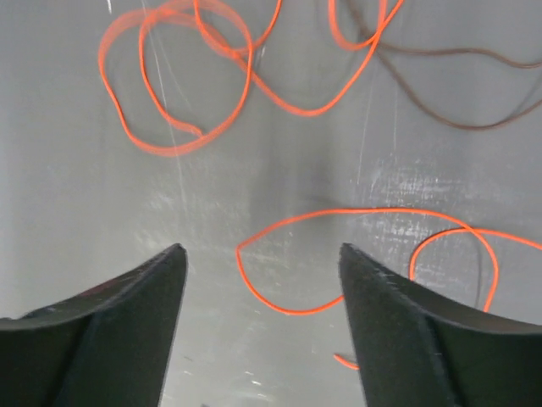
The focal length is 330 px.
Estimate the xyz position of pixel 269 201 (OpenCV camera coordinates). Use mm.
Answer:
(-1, -3, 231)

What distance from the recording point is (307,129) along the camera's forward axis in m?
0.220

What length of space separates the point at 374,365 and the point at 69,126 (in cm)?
25.8

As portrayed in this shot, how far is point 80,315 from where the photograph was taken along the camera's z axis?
2.83 inches

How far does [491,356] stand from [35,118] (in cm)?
30.5

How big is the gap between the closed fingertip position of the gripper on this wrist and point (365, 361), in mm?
61

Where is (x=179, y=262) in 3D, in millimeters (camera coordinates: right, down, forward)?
(-38, 23, 136)

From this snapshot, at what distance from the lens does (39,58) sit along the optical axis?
0.242 m

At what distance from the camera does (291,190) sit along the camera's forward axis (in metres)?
0.228

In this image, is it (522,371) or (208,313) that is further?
(208,313)

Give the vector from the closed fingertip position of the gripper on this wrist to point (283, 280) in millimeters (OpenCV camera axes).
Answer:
(13, 33, 90)

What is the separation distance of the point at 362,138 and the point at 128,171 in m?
0.169

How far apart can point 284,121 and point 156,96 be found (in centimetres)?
9.3

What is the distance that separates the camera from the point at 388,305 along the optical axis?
0.091 m

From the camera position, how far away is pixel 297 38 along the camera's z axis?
0.212 meters

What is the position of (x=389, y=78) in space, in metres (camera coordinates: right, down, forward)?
(0.075, -0.080, 0.207)

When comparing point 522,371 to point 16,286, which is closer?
point 522,371

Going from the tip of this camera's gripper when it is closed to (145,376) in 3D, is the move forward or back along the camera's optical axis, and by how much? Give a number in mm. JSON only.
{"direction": "back", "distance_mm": 50}

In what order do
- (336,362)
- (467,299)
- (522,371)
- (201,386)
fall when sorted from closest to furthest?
(522,371) < (467,299) < (336,362) < (201,386)

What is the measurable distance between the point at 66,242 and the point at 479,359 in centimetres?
28.7

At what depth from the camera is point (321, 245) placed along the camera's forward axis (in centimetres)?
23.0

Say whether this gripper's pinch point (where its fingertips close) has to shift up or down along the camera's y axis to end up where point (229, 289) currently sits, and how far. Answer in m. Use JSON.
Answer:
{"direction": "down", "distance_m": 0.042}

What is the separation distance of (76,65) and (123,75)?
0.037 metres

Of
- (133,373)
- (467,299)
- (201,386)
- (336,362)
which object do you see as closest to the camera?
(133,373)

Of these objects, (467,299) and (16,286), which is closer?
(467,299)

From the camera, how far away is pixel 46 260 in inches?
10.55

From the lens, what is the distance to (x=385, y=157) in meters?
0.215
